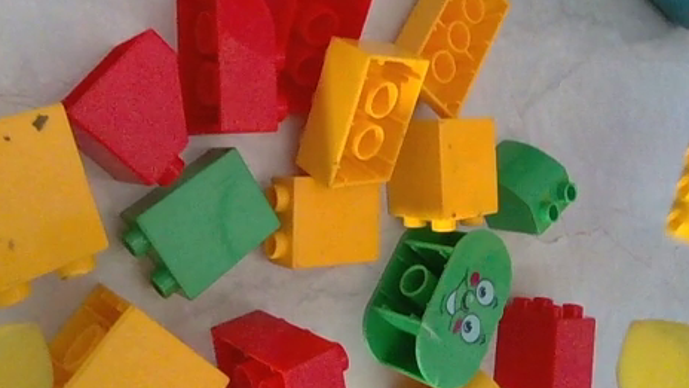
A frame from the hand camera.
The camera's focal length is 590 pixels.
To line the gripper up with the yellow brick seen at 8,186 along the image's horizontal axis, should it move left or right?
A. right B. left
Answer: B
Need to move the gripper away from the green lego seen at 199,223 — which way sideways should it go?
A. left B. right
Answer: B
